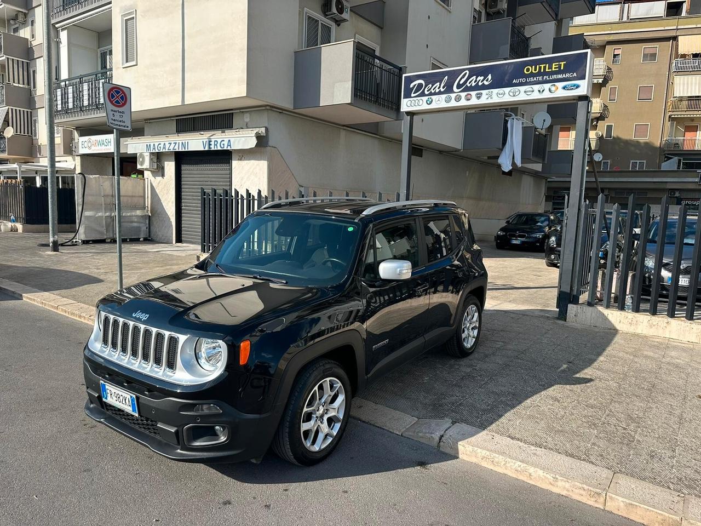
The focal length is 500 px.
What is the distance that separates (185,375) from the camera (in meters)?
2.98

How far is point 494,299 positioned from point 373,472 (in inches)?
236

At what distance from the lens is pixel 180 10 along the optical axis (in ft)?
44.0

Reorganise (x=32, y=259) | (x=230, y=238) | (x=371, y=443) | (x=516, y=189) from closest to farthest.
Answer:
(x=371, y=443)
(x=230, y=238)
(x=32, y=259)
(x=516, y=189)

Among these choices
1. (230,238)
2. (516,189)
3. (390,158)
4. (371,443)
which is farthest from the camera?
(516,189)

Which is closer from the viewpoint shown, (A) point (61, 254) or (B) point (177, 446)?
(B) point (177, 446)

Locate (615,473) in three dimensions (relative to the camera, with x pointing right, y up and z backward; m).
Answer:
(1.78, -1.42, -3.36)

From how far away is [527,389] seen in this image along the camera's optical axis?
189 inches

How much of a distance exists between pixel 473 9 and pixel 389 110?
29.7 feet

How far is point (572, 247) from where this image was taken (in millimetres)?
7344

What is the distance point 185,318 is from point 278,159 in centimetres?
1099

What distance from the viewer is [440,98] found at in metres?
8.60

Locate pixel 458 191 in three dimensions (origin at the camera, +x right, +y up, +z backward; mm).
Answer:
(4905, 3257, -22781)

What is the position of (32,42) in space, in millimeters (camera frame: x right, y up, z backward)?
(-15750, 10902, -24719)

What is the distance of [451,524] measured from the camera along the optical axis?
9.49ft

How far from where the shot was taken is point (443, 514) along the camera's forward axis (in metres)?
2.98

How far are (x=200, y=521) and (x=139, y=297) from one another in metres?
1.55

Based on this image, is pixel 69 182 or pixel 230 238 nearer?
pixel 230 238

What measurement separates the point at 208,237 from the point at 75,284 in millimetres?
3086

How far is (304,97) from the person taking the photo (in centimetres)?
1328

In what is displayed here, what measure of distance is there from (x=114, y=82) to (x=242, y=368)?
15683 mm

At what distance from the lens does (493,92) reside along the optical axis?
8.01 metres

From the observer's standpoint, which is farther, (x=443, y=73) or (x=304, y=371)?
(x=443, y=73)
